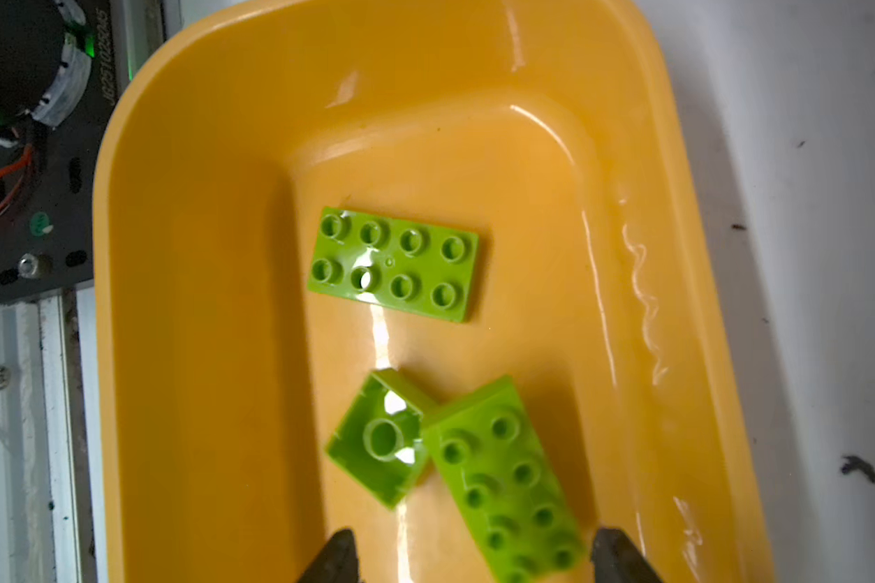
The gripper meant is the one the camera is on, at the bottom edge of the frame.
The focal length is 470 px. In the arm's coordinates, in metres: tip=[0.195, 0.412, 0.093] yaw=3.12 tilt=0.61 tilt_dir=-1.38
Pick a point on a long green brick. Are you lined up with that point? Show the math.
Long green brick: at (503, 486)
Where the gripper would land if lowered straight down: (490, 484)
Gap right in the picture: about 0.004 m
Gap up in the picture: about -0.001 m
Picture right, in the arm's axes = (cos(yaw), sin(yaw)) = (cos(3.12), sin(3.12)) = (-1.000, 0.022)
Picture up, in the arm's axes = (-sin(yaw), cos(yaw)) = (-0.022, -1.000)
Move = gap right * picture right + gap up * picture up = 0.004 * (-1.000, 0.022) + (-0.001) * (-0.022, -1.000) = (-0.004, 0.001) m
Goal = tip + move = (0.195, 0.412) + (-0.004, 0.001) = (0.191, 0.413) m
Length of the move = sqrt((-0.004)^2 + 0.001^2) = 0.004 m
Lined up (within 0.02 m)? 0.004 < 0.02, so yes
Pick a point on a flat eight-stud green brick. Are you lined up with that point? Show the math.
Flat eight-stud green brick: at (393, 264)
Where the gripper would land if lowered straight down: (490, 484)
Gap right in the picture: about -0.037 m
Gap up in the picture: about 0.068 m
Picture right, in the arm's axes = (cos(yaw), sin(yaw)) = (cos(3.12), sin(3.12)) = (-1.000, 0.022)
Picture up, in the arm's axes = (-sin(yaw), cos(yaw)) = (-0.022, -1.000)
Move = gap right * picture right + gap up * picture up = -0.037 * (-1.000, 0.022) + 0.068 * (-0.022, -1.000) = (0.036, -0.069) m
Goal = tip + move = (0.195, 0.412) + (0.036, -0.069) = (0.231, 0.343) m
Length of the move = sqrt(0.036^2 + (-0.069)^2) = 0.078 m
Lined up (within 0.02 m)? 0.078 >= 0.02, so no
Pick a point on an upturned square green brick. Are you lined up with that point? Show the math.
Upturned square green brick: at (380, 439)
Where the gripper would land if lowered straight down: (490, 484)
Gap right in the picture: about -0.040 m
Gap up in the picture: about 0.009 m
Picture right, in the arm's axes = (cos(yaw), sin(yaw)) = (cos(3.12), sin(3.12)) = (-1.000, 0.022)
Picture up, in the arm's axes = (-sin(yaw), cos(yaw)) = (-0.022, -1.000)
Move = gap right * picture right + gap up * picture up = -0.040 * (-1.000, 0.022) + 0.009 * (-0.022, -1.000) = (0.040, -0.010) m
Goal = tip + move = (0.195, 0.412) + (0.040, -0.010) = (0.235, 0.402) m
Length of the move = sqrt(0.040^2 + (-0.010)^2) = 0.041 m
Lined up (within 0.02 m)? 0.041 >= 0.02, so no
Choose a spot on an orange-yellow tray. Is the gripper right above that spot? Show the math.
Orange-yellow tray: at (112, 304)
Where the gripper would land if lowered straight down: (490, 484)
Gap right in the picture: about -0.103 m
Gap up in the picture: about 0.050 m
Picture right, in the arm's axes = (cos(yaw), sin(yaw)) = (cos(3.12), sin(3.12)) = (-1.000, 0.022)
Picture up, in the arm's axes = (-sin(yaw), cos(yaw)) = (-0.022, -1.000)
Move = gap right * picture right + gap up * picture up = -0.103 * (-1.000, 0.022) + 0.050 * (-0.022, -1.000) = (0.102, -0.052) m
Goal = tip + move = (0.195, 0.412) + (0.102, -0.052) = (0.297, 0.360) m
Length of the move = sqrt(0.102^2 + (-0.052)^2) = 0.114 m
Lined up (within 0.02 m)? 0.114 >= 0.02, so no
